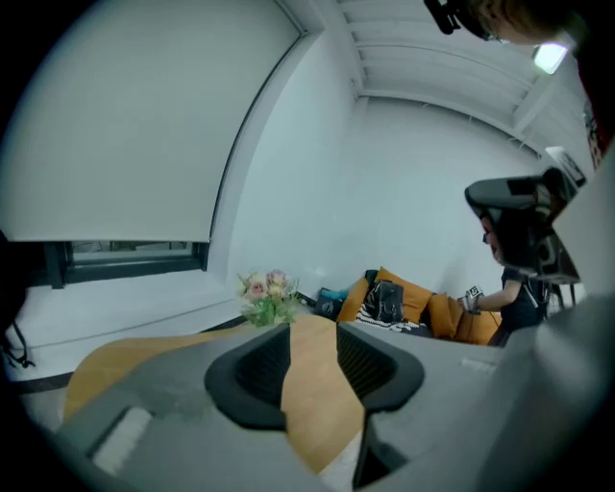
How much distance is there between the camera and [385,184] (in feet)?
4.223

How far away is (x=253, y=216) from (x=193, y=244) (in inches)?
21.60

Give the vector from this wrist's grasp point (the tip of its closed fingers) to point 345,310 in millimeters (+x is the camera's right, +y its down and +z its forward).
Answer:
(217, 345, 741)

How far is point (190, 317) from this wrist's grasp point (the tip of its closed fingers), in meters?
0.845

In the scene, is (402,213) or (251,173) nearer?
(251,173)

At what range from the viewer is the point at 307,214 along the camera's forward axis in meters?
1.310

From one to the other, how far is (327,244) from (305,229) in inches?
13.48

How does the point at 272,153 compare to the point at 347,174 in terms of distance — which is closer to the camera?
the point at 272,153

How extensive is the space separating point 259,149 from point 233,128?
0.250 metres

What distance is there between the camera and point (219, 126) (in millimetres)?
579

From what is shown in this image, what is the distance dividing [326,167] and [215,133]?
984 mm

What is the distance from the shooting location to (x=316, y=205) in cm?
138.7

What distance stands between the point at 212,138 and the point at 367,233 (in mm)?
1428

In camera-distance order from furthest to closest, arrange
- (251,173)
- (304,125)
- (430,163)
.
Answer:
1. (430,163)
2. (304,125)
3. (251,173)

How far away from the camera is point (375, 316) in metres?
0.913

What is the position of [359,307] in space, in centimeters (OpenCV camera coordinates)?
(32.5, 38.5, 86.9)

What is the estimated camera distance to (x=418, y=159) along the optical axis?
44.26 inches

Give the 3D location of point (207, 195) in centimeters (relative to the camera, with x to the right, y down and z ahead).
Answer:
(-57.5, -29.2, 69.3)

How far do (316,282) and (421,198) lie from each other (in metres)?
1.396

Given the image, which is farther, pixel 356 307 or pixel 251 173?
pixel 356 307

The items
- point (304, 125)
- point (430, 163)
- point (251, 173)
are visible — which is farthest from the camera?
point (430, 163)

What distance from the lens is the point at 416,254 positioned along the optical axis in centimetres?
118.7

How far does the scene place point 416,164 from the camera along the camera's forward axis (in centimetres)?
113.9

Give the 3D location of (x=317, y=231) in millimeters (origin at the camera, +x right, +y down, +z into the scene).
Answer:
(91, -180, 1595)

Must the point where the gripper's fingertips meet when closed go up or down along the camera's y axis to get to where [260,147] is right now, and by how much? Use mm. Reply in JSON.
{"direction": "up", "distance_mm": 586}

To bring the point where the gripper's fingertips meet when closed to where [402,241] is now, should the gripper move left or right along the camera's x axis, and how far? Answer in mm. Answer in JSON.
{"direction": "right", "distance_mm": 875}

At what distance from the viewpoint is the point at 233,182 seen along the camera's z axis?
72.0 centimetres
